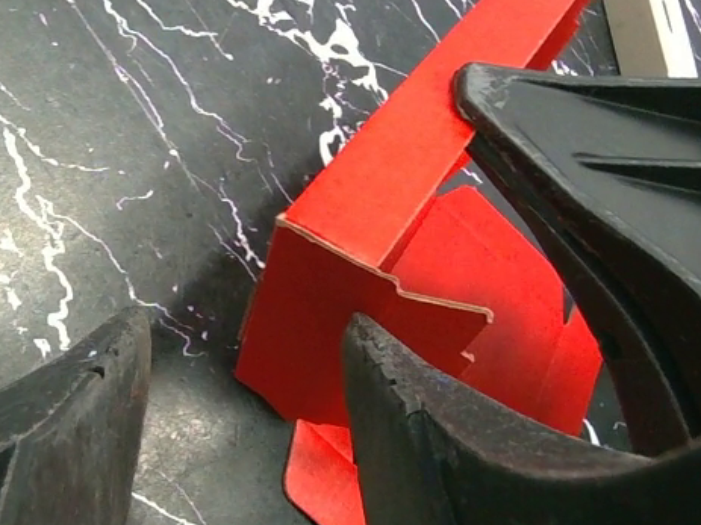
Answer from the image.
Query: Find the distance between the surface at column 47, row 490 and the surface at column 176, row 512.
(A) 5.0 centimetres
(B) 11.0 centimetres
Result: (B) 11.0 centimetres
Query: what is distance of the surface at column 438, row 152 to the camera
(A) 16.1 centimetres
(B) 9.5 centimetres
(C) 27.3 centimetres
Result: (A) 16.1 centimetres
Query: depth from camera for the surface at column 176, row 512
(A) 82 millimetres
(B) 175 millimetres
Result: (B) 175 millimetres
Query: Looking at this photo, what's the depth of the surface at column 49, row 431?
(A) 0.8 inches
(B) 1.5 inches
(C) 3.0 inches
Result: (C) 3.0 inches
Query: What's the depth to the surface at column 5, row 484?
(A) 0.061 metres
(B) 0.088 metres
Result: (A) 0.061 metres
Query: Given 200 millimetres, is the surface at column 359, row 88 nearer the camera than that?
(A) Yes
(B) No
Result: (B) No
